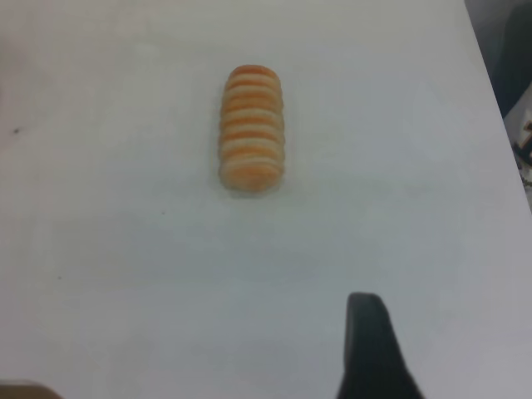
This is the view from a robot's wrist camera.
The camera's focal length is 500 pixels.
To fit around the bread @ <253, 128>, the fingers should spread 6.3 centimetres.
